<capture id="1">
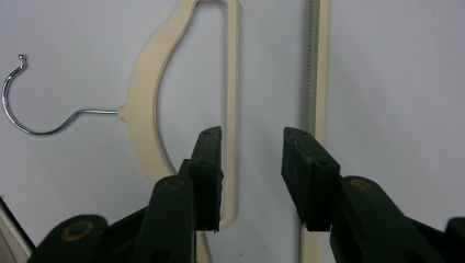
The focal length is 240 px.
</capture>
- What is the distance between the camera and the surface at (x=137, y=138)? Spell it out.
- one hundred fifty-nine millimetres
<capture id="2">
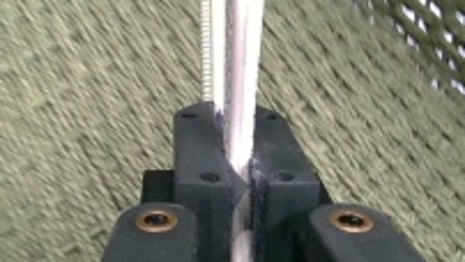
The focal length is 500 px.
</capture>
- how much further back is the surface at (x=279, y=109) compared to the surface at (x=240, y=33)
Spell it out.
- one hundred sixty-six millimetres
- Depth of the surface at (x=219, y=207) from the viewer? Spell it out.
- eighty-four millimetres
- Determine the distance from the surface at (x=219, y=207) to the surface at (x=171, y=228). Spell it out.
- thirteen millimetres
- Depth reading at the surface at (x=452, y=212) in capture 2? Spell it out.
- two hundred thirty-two millimetres
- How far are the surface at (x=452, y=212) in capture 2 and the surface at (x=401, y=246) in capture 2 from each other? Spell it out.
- one hundred seventy-eight millimetres
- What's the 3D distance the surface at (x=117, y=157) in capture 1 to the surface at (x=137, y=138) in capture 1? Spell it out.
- nineteen millimetres
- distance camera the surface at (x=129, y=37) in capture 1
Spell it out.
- one hundred fifty-five millimetres
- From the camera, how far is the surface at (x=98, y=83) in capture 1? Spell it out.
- one hundred fifty-seven millimetres
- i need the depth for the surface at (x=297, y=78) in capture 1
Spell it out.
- one hundred fifty-nine millimetres
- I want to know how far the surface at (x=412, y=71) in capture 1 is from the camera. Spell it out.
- one hundred sixty millimetres
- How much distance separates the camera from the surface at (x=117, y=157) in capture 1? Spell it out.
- one hundred sixty millimetres
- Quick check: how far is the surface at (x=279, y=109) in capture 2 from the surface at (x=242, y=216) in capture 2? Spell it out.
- one hundred sixty-one millimetres
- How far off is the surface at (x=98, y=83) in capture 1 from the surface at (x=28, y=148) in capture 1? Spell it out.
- sixty-five millimetres
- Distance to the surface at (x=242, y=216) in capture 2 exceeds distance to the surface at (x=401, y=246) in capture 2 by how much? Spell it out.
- twenty millimetres
